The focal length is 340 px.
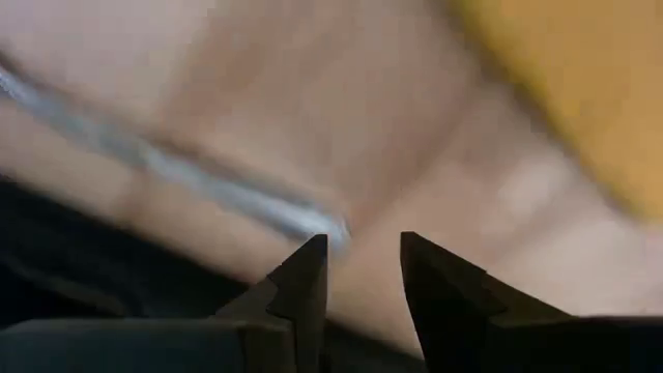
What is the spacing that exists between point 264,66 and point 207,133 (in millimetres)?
29

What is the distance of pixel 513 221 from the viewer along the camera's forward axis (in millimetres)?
135

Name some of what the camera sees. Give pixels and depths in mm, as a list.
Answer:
- fork [177, 171]: 114 mm

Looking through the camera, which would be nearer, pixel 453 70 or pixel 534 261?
pixel 453 70

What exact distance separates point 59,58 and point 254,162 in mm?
59

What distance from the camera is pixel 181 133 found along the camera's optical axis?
4.15 inches

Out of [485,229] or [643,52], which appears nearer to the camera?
[643,52]

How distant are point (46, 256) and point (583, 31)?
19.3 cm

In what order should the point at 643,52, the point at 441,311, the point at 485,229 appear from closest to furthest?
1. the point at 441,311
2. the point at 643,52
3. the point at 485,229

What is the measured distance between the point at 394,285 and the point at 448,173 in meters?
0.06

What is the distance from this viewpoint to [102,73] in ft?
0.31

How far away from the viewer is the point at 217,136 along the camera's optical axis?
0.350 feet

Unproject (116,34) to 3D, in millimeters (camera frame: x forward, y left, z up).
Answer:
(88, 57, 41)

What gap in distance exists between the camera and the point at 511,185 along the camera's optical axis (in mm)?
124

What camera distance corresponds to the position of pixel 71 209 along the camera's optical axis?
0.12 metres

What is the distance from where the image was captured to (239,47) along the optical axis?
0.09m

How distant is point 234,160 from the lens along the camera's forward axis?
11.2 centimetres

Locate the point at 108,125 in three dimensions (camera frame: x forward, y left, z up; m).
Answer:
(0.103, 0.070, 0.020)
